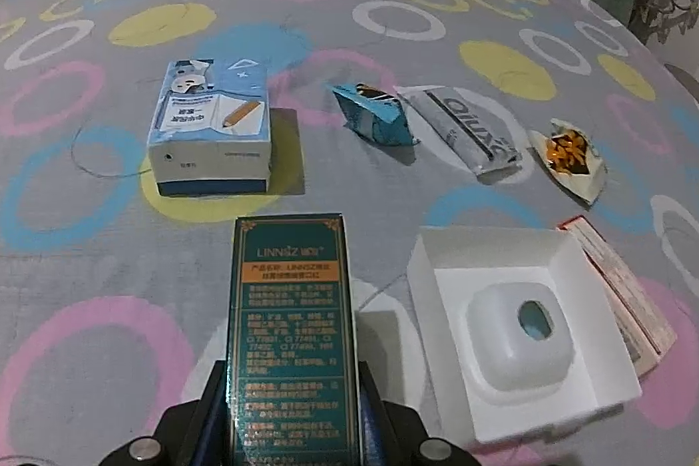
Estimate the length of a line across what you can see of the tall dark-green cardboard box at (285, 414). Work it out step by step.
Actual span ≈ 3.3 cm
Endpoints: (228, 414), (358, 414)
Apparent span = 358 - 228 = 130 px
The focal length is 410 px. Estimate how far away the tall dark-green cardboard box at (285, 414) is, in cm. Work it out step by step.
Distance = focal length · actual span / apparent span = 410 · 3.3 / 130 = 10.4 cm
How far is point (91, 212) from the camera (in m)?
0.215
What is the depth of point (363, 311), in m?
0.187
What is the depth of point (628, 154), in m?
0.276
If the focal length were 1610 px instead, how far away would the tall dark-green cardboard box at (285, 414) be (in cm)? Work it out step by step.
Distance = focal length · actual span / apparent span = 1610 · 3.3 / 130 = 40.9 cm
